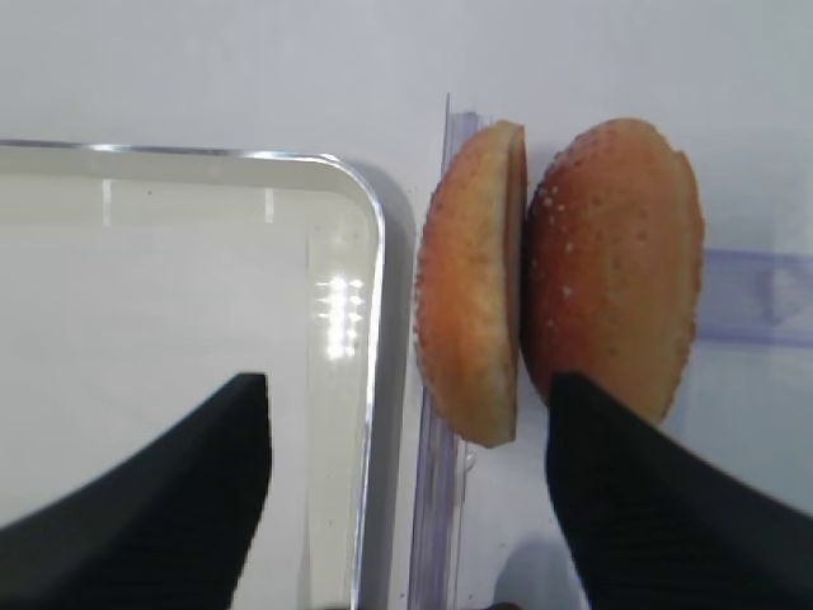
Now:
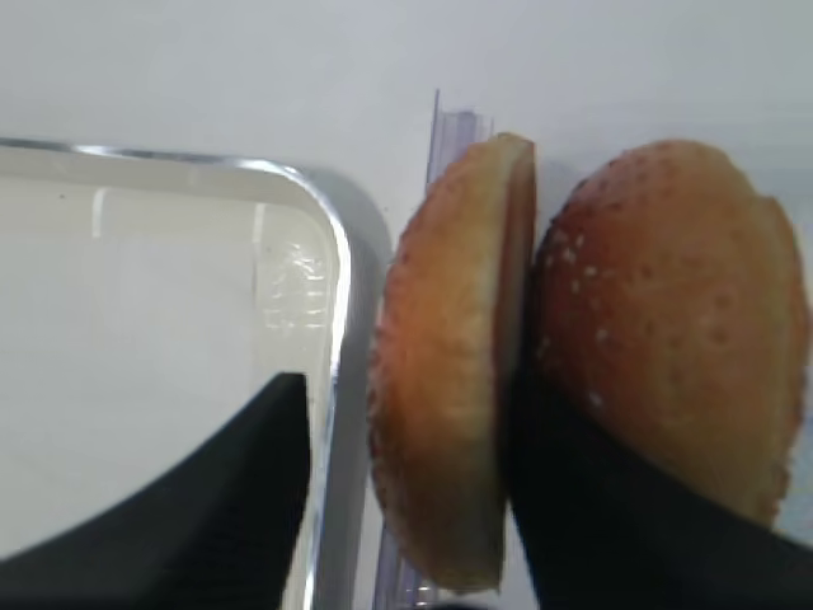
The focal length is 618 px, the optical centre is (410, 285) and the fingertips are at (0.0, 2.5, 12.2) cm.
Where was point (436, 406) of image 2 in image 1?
[467, 298]
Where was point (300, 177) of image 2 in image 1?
[343, 164]
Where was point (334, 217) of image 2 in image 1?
[371, 195]
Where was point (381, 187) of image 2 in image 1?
[405, 174]
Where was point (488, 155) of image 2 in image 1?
[492, 133]
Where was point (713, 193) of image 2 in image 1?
[639, 148]
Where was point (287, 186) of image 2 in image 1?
[333, 173]
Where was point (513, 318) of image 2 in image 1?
[515, 246]
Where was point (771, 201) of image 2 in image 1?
[680, 153]
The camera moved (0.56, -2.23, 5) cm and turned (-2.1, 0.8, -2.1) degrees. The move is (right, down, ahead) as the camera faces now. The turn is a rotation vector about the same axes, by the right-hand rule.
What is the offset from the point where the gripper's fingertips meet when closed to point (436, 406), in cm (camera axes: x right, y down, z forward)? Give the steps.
Same point in image 1: (467, 298)
Lens distortion: small
With the camera's turn undone = (467, 298) rotated by (2.1, -0.8, 2.1) degrees = (458, 277)
Parallax in y = 277 − 406 = -129 px
Pixels from centre = 277 − 285 = -8 px
Depth = (focal length × move down − pixels from centre × move ahead) ÷ parallax = (618 × (-2.23) − (-8) × 5) ÷ (-129) = (-1378.14 − (-40)) ÷ (-129) = -1338.14 ÷ (-129) = 10.4 cm
Right of the camera = (x − centre x) × depth ÷ focal length = (436 − 410) × 10.4 ÷ 618 = 0.4 cm
Down from the camera = (y − centre y) × depth ÷ focal length = (406 − 285) × 10.4 ÷ 618 = 2.0 cm
From the fingertips = (right, down, depth) − fingertips = (0.4, 2.0, 10.4) − (0.0, 2.5, 12.2) = (0.4, -0.5, -1.8) cm
Would closing now pinch that exact spot? maybe
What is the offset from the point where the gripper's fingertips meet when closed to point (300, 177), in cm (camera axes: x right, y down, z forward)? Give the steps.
Same point in image 1: (343, 164)
Lens distortion: small
With the camera's turn undone = (343, 164) rotated by (2.1, -0.8, 2.1) degrees = (339, 138)
Parallax in x = 339 − 300 = 39 px
Pixels from centre = 339 − 410 = -71 px
Depth = (focal length × move right − pixels from centre × move ahead) ÷ parallax = (618 × 0.56 − (-71) × 5) ÷ 39 = (346.08 − (-355)) ÷ 39 = 701.08 ÷ 39 = 18.0 cm
Right of the camera = (x − centre x) × depth ÷ focal length = (300 − 410) × 18.0 ÷ 618 = -3.2 cm
Down from the camera = (y − centre y) × depth ÷ focal length = (177 − 285) × 18.0 ÷ 618 = -3.1 cm
From the fingertips = (right, down, depth) − fingertips = (-3.2, -3.1, 18.0) − (0.0, 2.5, 12.2) = (-3.2, -5.6, 5.8) cm
Would closing now pinch that exact spot? no
